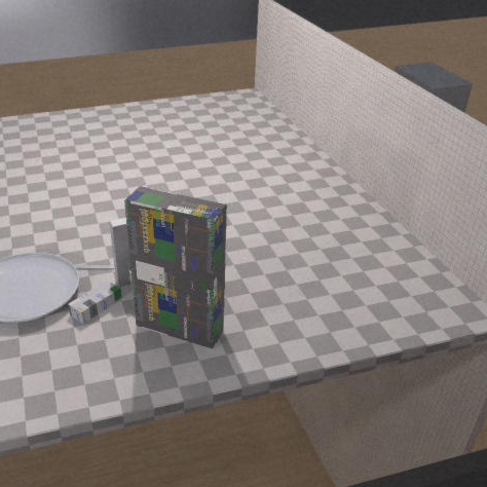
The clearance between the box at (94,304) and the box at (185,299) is 0.055 meters.
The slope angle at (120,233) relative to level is 90°.
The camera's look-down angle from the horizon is 34°.
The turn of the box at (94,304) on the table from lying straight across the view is 52°.
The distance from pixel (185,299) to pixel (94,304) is 0.173 meters.
